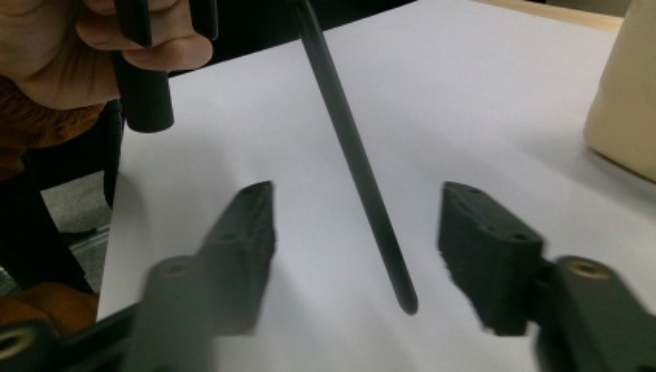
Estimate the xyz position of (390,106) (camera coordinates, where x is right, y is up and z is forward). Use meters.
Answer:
(0.058, 0.073, 0.311)

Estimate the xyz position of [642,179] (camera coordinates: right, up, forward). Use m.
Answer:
(0.186, 0.004, 0.196)

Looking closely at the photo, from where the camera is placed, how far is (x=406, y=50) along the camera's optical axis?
39.9 cm

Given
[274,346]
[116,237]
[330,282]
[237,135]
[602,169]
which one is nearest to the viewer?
[274,346]

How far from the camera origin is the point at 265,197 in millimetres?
92

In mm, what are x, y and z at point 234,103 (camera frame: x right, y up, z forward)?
(-104, 92, 376)

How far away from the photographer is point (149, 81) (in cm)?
16.7

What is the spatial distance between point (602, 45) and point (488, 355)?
13.29 inches

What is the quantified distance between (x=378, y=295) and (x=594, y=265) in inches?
4.67

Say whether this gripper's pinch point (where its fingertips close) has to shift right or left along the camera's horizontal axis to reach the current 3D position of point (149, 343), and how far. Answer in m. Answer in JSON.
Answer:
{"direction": "left", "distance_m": 0.035}

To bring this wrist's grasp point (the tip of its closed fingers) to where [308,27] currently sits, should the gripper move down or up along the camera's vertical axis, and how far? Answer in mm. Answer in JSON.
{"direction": "up", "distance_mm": 45}

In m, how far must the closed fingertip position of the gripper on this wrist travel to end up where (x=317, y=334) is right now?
0.084

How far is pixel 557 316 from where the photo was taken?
61 mm

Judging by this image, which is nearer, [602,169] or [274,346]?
[274,346]

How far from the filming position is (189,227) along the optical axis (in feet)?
0.776

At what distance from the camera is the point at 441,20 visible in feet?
1.485

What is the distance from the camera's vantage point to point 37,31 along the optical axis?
0.497ft

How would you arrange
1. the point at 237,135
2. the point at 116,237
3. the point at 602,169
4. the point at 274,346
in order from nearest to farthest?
1. the point at 274,346
2. the point at 602,169
3. the point at 116,237
4. the point at 237,135

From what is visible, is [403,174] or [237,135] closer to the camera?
[403,174]

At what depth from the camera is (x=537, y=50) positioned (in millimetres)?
339

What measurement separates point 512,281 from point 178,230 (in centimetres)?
21.9

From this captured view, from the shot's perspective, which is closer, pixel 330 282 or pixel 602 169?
pixel 330 282

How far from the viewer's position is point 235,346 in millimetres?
165

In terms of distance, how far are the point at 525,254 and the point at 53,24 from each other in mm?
208

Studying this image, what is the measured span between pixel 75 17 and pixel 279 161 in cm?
15.4

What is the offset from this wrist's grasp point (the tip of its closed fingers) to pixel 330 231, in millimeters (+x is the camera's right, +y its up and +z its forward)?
(-7, -22, 98)

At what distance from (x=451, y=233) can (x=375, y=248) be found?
107 mm
